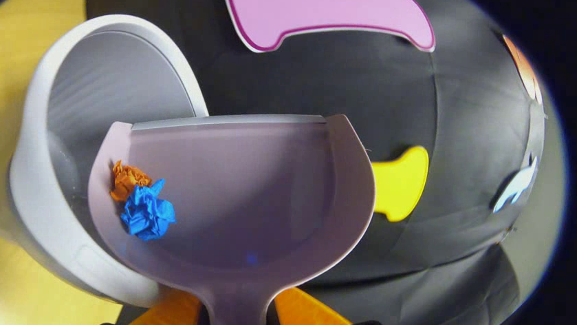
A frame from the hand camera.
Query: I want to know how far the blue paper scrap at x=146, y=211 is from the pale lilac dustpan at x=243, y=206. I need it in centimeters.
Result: 6.8 centimetres.
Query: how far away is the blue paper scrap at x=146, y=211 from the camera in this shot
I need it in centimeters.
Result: 12.2 centimetres.
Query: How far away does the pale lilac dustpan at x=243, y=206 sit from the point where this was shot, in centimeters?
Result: 15.7 centimetres.
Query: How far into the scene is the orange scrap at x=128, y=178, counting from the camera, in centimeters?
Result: 12.9 centimetres.
